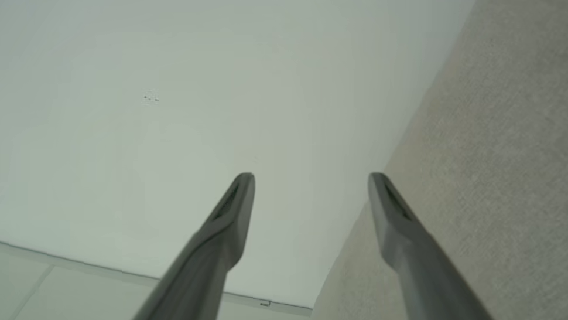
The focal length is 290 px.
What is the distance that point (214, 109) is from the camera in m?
0.667

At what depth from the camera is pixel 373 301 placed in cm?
35.0

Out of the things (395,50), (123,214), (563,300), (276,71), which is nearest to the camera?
(563,300)

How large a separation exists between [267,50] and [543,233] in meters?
0.525

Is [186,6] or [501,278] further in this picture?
[186,6]

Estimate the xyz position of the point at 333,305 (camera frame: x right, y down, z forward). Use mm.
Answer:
(92, 271, 520)

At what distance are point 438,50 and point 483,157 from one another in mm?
380

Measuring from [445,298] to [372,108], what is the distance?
0.579 metres

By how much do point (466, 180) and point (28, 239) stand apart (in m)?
1.400

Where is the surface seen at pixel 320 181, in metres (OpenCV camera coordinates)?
(0.094, 0.055, 0.732)

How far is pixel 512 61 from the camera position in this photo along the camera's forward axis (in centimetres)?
21.5

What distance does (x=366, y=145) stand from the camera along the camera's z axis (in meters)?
0.651

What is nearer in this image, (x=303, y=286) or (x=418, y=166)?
(x=418, y=166)

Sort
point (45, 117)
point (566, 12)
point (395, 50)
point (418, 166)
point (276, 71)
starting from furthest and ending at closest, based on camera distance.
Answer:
point (45, 117) > point (276, 71) > point (395, 50) > point (418, 166) > point (566, 12)

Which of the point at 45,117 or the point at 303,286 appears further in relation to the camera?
the point at 303,286

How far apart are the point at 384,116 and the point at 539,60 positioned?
0.419 m

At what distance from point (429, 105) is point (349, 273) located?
0.987 feet

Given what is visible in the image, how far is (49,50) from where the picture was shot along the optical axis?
25.45 inches

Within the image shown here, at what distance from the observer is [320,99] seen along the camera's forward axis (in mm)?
608

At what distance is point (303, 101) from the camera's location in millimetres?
616

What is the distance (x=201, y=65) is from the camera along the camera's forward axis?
2.011 ft

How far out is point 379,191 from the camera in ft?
0.304

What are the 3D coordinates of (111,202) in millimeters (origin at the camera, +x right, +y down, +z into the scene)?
(-524, 130, 902)
